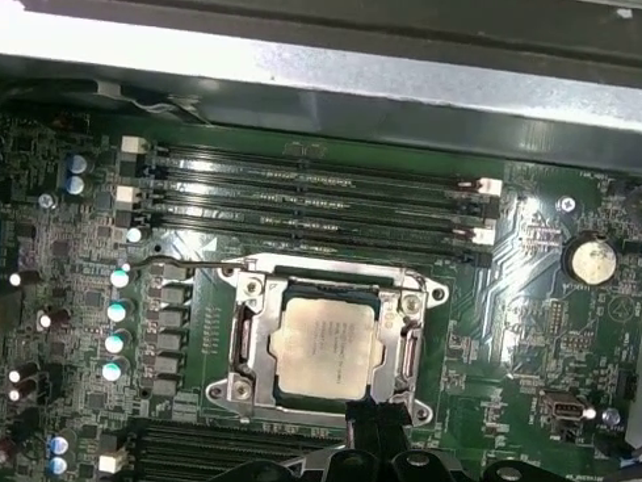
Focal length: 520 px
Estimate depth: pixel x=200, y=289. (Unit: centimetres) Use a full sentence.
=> The distance from the camera to pixel x=200, y=289 is 23.8 cm.
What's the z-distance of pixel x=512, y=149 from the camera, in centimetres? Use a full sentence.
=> The camera sees pixel x=512, y=149 at a depth of 19.7 cm.
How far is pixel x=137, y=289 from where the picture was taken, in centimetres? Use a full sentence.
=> Seen from the camera, pixel x=137, y=289 lies at a depth of 23.9 cm.
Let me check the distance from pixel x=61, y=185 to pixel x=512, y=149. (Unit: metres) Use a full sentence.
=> The direct distance between pixel x=61, y=185 and pixel x=512, y=149 works out to 0.195 m.
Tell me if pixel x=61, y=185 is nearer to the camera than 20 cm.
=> No
